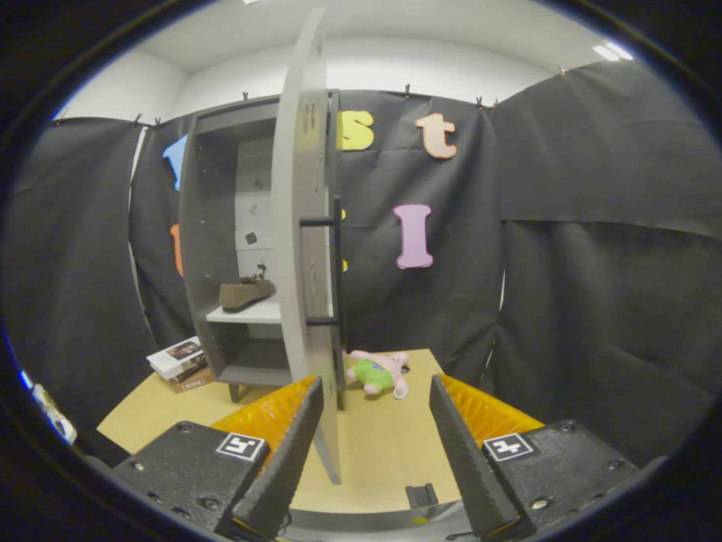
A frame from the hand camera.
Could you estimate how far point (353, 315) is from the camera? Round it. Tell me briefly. About 102 cm.
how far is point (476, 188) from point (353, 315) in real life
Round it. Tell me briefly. Just about 81 cm.
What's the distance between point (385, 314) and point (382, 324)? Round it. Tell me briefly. 5 cm or so.
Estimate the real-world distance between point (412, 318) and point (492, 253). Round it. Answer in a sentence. I get 47 cm.
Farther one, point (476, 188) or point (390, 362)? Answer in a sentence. Point (476, 188) sits farther back.
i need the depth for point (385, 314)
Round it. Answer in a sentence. It's about 103 cm away.
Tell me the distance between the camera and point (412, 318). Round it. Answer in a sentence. Its depth is about 104 cm.
